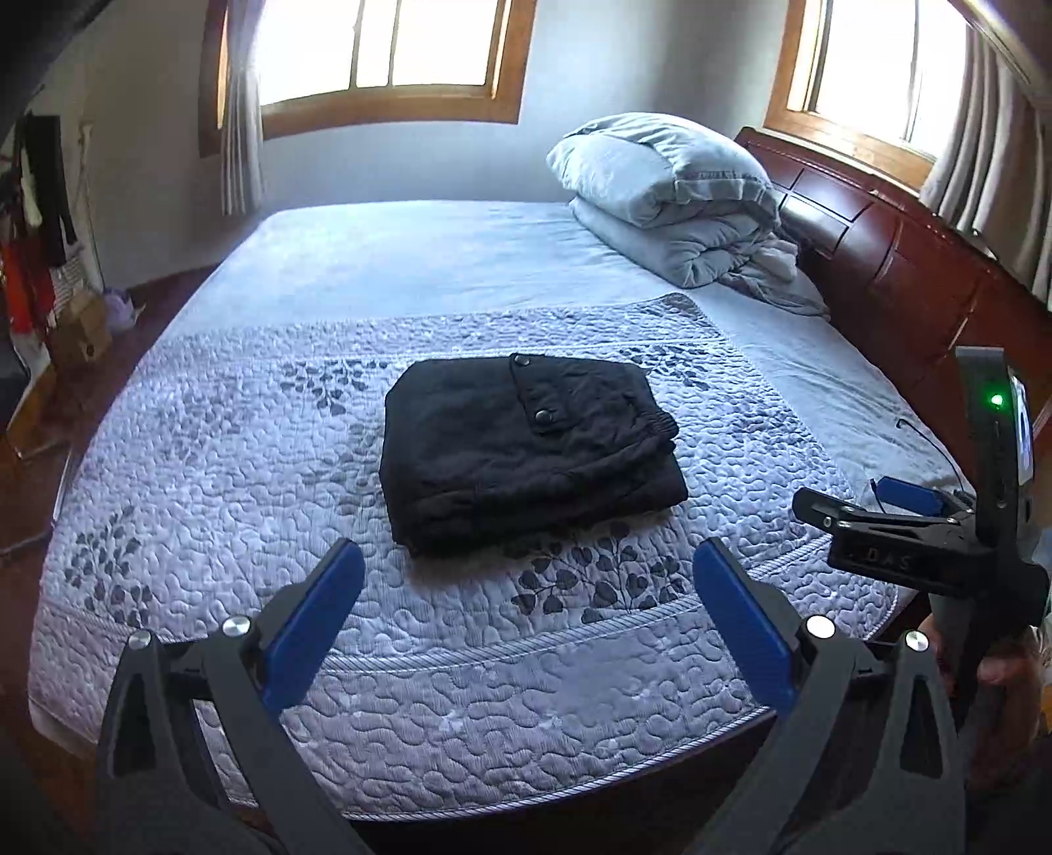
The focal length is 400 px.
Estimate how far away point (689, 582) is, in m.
0.435
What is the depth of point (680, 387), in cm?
70.3
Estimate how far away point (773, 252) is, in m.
1.050
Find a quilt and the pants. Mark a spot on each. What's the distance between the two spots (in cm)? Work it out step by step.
Quilt: pixel (196, 460), depth ≈ 46.9 cm
Pants: pixel (526, 448), depth ≈ 45.2 cm
Gap in the image plane ≈ 51.0 cm
Depth gap = 46.9 - 45.2 = 1.7 cm
Total distance = √(gap in the image plane² + depth gap²) = √(51.0² + 1.7²) = 51.0 cm
